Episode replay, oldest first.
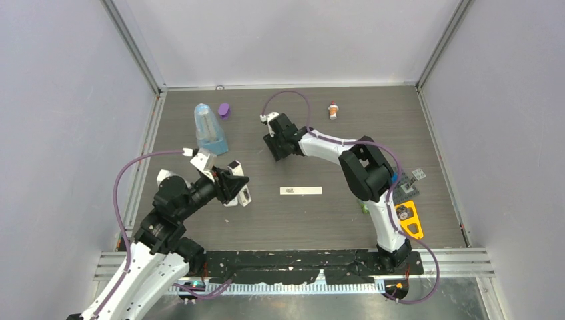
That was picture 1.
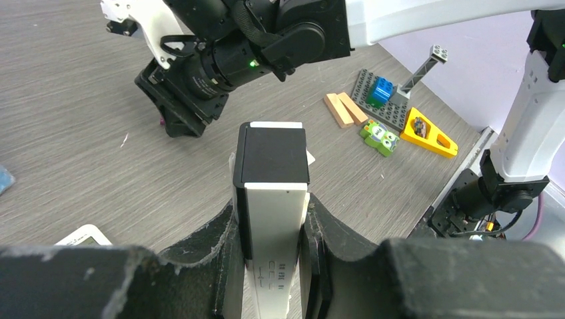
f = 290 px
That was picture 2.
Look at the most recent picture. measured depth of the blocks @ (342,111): 55.5 centimetres
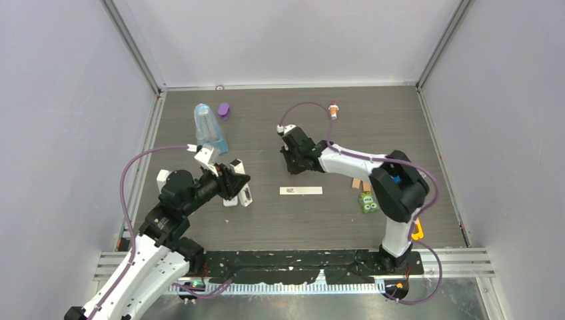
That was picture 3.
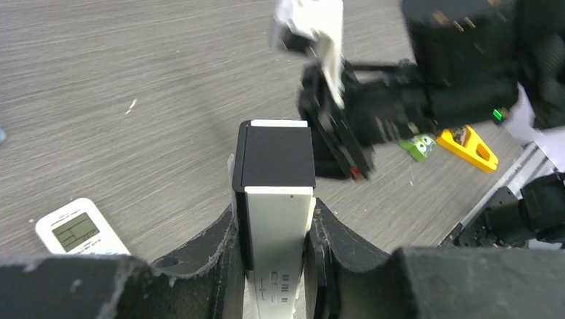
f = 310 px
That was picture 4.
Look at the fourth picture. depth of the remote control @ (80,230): 28.7 centimetres
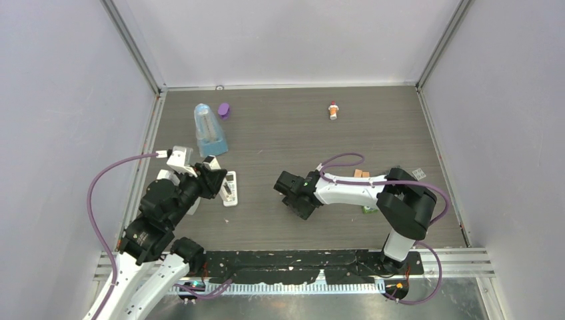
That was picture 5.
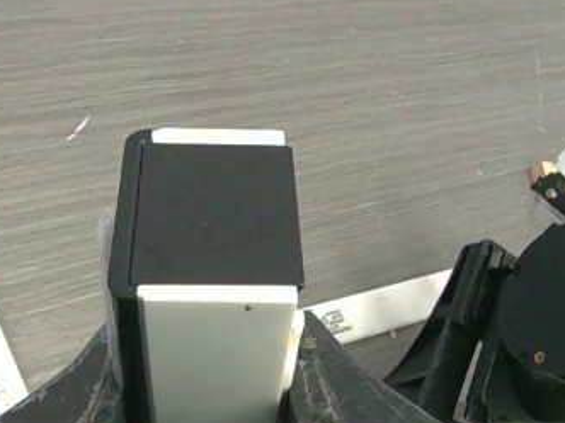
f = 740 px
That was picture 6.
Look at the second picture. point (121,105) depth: 42.1 centimetres
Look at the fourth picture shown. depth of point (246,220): 9.1 centimetres
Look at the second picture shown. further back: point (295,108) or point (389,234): point (295,108)
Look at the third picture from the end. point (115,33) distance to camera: 41.7 centimetres
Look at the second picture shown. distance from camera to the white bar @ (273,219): 9.4 centimetres
